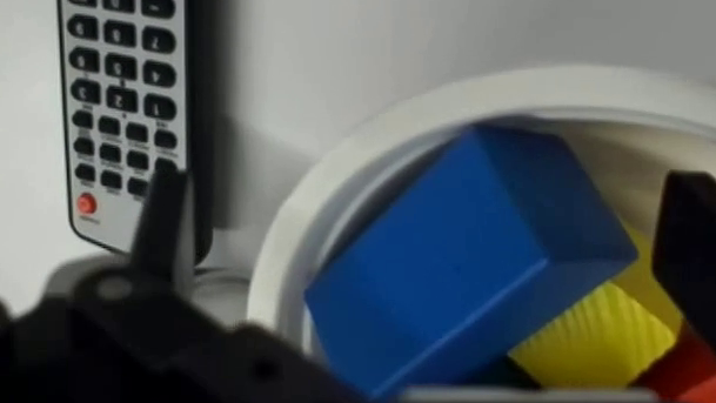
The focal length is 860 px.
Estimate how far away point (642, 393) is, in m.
0.100
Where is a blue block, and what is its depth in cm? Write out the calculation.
Position in the image: (496, 242)
Edge pixels: (403, 193), (514, 347)
Span in pixels = √((514 − 403)² + (347 − 193)²) = 190 px
Real span ≈ 3.6 cm
Distance = focal length × real span ÷ span in pixels = 860 × 3.6 ÷ 190 = 16.3 cm
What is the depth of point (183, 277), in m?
0.136
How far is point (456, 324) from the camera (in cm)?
15.3
